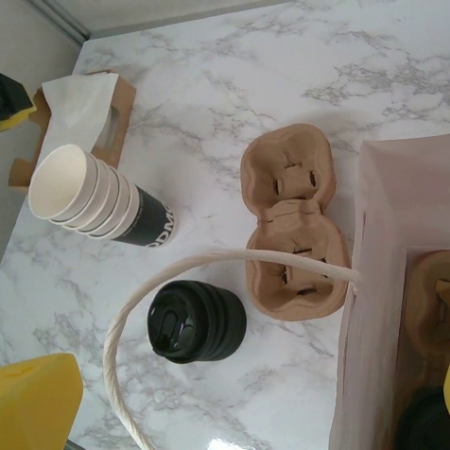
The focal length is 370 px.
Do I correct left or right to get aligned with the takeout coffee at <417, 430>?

I'd say right.

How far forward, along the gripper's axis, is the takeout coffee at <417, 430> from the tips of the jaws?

It's 3.6 inches.

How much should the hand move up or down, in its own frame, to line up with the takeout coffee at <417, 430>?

It's 5.5 inches down.

